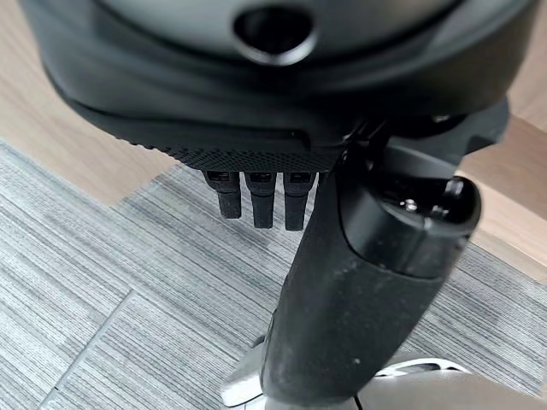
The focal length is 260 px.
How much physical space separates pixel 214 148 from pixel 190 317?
56.0cm

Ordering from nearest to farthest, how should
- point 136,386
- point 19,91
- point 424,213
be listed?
point 424,213 < point 19,91 < point 136,386

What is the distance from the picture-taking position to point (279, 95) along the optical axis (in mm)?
52

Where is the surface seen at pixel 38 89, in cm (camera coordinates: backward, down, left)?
(-30.6, -14.9, 29.4)

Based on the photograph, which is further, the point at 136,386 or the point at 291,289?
the point at 136,386

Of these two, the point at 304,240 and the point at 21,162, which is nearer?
the point at 304,240

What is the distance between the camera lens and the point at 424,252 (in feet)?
0.18

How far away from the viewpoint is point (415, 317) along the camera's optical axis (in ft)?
0.21

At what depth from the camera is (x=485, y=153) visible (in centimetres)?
59.6

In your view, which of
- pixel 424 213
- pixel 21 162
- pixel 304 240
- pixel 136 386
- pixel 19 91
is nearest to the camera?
pixel 424 213

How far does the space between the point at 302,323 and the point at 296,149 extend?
0.05 meters

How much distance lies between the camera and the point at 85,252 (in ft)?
1.86

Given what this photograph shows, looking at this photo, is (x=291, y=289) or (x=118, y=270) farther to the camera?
(x=118, y=270)

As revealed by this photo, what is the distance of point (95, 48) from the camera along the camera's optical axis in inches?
1.76

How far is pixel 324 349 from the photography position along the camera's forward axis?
0.247 ft

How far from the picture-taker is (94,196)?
518mm

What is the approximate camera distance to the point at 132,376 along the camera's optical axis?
511 millimetres

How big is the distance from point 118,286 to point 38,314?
165 millimetres

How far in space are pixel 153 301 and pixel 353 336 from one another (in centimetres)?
58.1

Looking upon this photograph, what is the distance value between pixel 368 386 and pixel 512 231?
24.24 inches

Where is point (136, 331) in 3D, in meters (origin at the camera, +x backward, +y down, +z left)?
(-0.531, 0.238, 0.305)

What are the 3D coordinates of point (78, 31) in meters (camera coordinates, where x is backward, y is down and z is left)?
(-0.043, -0.030, 0.034)

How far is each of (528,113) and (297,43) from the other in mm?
822
